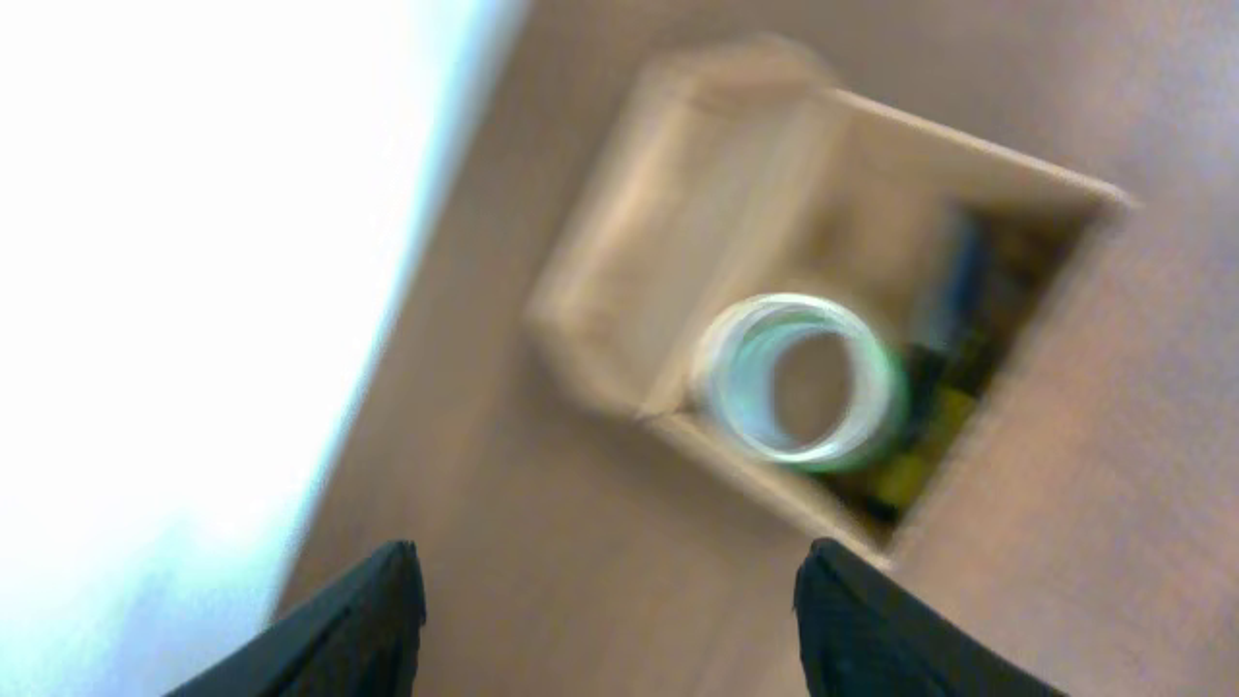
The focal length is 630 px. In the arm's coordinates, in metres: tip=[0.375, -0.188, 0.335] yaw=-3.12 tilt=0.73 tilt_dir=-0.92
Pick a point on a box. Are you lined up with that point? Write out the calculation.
Box: pixel (785, 225)
Spot straight below the gripper: (870, 462)
Gap right in the picture ≈ -0.042 m
Gap up in the picture ≈ 0.146 m
Picture right, in the arm's axes = (cos(yaw), sin(yaw)) = (cos(-3.12), sin(-3.12)) = (-1.000, -0.022)
Picture up, in the arm's axes = (-sin(yaw), cos(yaw)) = (0.022, -1.000)
Move = gap right · picture right + gap up · picture up = -0.042 · (-1.000, -0.022) + 0.146 · (0.022, -1.000) = (0.045, -0.145) m
Target = tip + move = (0.375, -0.188) + (0.045, -0.145) = (0.420, -0.333) m
Distance to move = √(0.045² + (-0.145)²) = 0.152 m
Lined up (within 0.02 m)? 0.152 ≥ 0.02, so no
